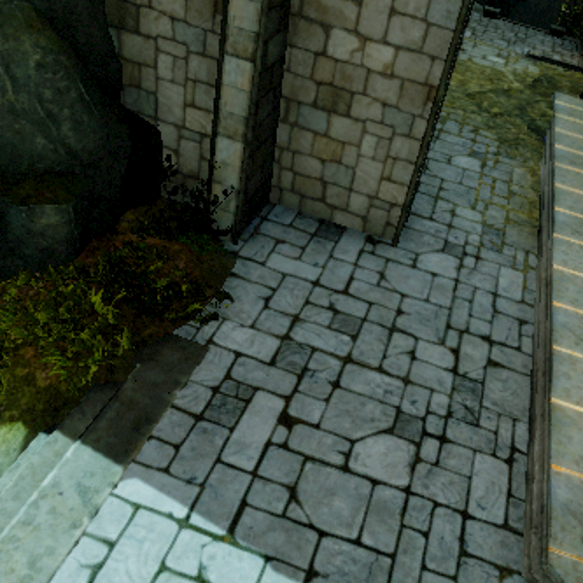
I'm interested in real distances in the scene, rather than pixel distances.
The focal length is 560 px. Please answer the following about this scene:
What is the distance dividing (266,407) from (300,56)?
5.46m

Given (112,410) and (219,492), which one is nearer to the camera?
(219,492)

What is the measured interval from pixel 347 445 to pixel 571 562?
280 cm

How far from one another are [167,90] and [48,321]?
416 cm

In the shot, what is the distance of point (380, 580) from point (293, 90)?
7.32m

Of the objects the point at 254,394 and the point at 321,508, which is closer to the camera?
the point at 321,508

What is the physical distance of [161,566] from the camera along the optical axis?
566cm

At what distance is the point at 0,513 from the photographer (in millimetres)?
5947

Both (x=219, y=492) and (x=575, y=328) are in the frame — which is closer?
(x=219, y=492)

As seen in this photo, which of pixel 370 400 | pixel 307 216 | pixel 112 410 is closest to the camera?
pixel 112 410

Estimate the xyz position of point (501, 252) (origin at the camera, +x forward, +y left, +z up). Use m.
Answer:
(10.50, -4.11, 0.73)

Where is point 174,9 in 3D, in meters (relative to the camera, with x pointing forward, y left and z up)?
(8.56, 1.65, 4.11)

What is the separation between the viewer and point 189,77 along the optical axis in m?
9.01

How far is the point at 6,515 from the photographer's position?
5941mm

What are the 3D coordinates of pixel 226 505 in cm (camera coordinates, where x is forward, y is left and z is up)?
(620, 67, -236)

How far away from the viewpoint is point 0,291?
806 cm

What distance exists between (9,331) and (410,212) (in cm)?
735

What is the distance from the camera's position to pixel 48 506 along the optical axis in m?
6.01

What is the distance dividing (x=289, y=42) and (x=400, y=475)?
663cm

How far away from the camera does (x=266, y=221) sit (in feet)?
33.9

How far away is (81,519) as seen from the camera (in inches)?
234

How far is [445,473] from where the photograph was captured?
22.1 ft

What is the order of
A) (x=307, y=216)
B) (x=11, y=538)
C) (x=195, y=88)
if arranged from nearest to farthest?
(x=11, y=538) → (x=195, y=88) → (x=307, y=216)
